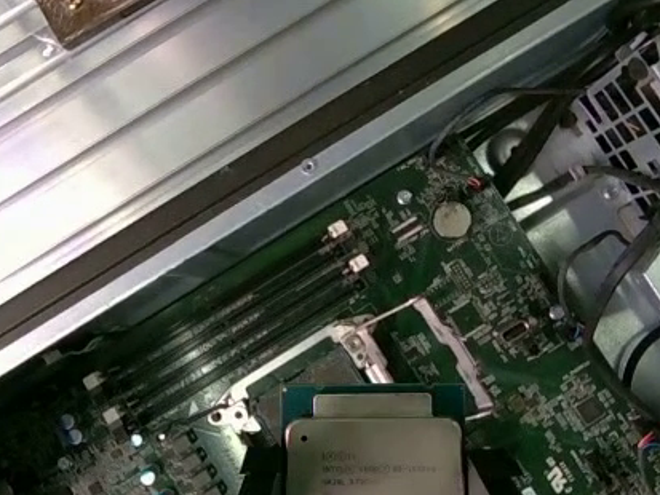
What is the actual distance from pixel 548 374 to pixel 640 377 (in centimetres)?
5.5

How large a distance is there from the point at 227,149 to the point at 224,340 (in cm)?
11.2

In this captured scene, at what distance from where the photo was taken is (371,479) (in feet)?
0.490

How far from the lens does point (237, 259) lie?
33.2 centimetres

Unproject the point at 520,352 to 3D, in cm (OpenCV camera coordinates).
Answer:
(10.0, 5.5, 33.3)

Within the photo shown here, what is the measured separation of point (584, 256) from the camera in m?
0.349

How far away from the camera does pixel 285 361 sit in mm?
336

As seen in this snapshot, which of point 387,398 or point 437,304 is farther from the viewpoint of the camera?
point 437,304

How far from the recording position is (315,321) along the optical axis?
0.337 meters

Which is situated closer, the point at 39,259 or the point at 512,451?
the point at 512,451

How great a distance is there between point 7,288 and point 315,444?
29.0 cm

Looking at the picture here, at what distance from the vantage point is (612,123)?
317mm

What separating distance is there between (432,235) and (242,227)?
16.6 centimetres

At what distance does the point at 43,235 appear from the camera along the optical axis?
37.2 cm

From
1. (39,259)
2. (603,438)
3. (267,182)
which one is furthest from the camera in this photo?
(39,259)

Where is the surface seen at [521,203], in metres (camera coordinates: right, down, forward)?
(0.107, -0.025, 0.349)

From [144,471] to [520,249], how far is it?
0.228 m

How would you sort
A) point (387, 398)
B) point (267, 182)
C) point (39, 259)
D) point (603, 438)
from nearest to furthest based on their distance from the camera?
point (387, 398) → point (267, 182) → point (603, 438) → point (39, 259)

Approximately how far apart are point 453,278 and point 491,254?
0.080 ft

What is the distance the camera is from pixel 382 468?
14.9cm

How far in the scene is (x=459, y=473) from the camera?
148 mm

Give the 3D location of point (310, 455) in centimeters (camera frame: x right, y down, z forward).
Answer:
(-0.4, 4.9, 15.0)
